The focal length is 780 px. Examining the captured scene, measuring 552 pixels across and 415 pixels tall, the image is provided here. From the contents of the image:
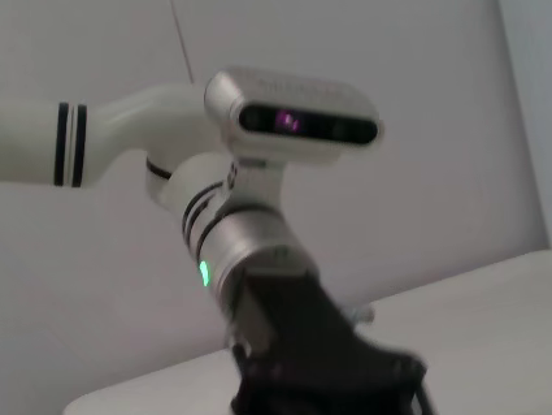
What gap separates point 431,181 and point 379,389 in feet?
1.880

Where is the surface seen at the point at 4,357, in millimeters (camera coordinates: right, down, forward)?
(-287, 158, 858)

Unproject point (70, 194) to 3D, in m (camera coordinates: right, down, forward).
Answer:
(-0.219, -0.014, 0.853)

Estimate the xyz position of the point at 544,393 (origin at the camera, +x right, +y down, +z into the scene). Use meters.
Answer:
(0.214, 0.148, 0.627)

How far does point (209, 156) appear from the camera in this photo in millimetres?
597

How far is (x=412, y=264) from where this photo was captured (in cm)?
97.5

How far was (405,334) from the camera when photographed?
0.826 meters

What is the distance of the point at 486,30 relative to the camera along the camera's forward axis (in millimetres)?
963

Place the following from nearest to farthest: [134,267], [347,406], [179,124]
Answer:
[347,406]
[179,124]
[134,267]

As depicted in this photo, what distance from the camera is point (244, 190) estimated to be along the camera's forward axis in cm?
54.4

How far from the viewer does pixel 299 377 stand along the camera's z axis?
0.423m

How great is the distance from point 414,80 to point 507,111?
0.442ft

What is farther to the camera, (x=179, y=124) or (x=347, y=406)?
(x=179, y=124)

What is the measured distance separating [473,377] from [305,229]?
305 mm

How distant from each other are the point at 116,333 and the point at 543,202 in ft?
1.769

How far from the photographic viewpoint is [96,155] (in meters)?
0.574

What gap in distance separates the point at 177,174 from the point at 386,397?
25.1cm

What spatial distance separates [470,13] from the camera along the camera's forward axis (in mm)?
955

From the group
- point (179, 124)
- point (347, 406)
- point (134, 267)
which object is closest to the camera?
point (347, 406)

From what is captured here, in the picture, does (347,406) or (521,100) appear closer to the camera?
(347,406)

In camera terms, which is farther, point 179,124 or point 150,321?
point 150,321

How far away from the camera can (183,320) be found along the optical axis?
0.905 m

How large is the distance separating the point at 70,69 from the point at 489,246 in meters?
0.552
